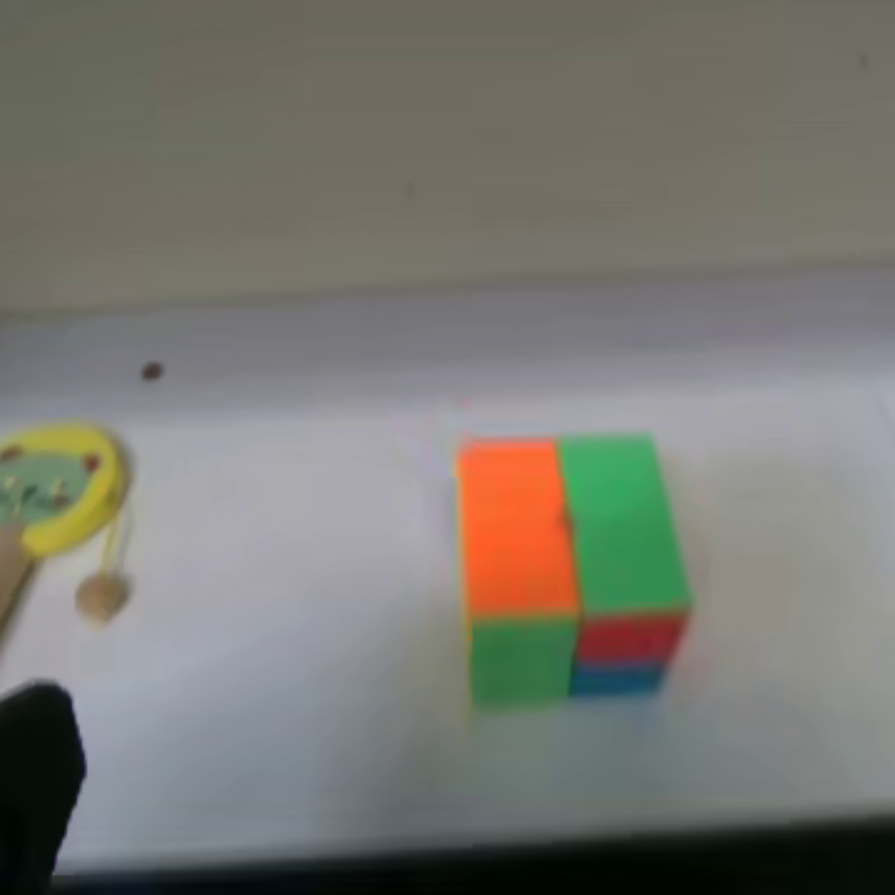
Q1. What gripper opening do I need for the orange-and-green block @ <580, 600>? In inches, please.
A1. approx. 2.0 inches

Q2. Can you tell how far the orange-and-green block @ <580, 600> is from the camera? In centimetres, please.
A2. approx. 18.7 centimetres

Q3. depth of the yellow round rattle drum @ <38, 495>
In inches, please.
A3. approx. 10.3 inches

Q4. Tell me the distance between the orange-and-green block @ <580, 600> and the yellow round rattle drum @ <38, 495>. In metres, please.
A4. approx. 0.182 metres

